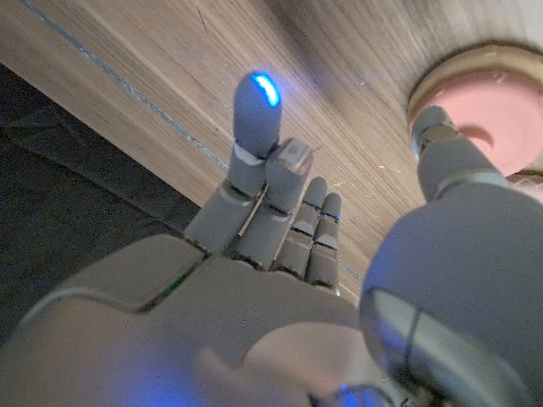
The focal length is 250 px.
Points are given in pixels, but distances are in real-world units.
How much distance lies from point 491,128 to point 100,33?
40.7 cm

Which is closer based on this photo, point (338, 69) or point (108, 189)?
point (338, 69)

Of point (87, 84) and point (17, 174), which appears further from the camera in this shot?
point (17, 174)

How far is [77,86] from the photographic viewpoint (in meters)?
0.458

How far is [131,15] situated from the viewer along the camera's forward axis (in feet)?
0.921

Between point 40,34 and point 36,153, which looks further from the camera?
point 36,153

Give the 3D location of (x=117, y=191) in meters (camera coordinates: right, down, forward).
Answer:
(-0.334, -0.023, 0.604)

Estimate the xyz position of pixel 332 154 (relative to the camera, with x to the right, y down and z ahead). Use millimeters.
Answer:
(72, -53, 288)

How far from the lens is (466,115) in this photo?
14.8 cm

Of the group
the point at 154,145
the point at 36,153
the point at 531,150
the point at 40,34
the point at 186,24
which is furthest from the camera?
the point at 36,153

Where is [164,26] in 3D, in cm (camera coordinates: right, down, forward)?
(-10.3, -16.1, 26.9)

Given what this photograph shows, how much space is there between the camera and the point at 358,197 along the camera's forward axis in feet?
1.065

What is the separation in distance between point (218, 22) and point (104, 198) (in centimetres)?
49.4

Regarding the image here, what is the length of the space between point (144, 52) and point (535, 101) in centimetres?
36.4

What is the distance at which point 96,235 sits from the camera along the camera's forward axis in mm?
576

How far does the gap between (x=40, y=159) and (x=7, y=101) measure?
11.2cm

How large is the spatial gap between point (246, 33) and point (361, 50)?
0.336ft

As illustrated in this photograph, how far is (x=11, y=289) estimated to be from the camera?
50.9cm

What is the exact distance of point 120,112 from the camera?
1.507ft

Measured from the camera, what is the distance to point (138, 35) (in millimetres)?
297

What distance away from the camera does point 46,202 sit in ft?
1.813

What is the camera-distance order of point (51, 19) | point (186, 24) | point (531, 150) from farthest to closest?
point (51, 19) > point (186, 24) > point (531, 150)
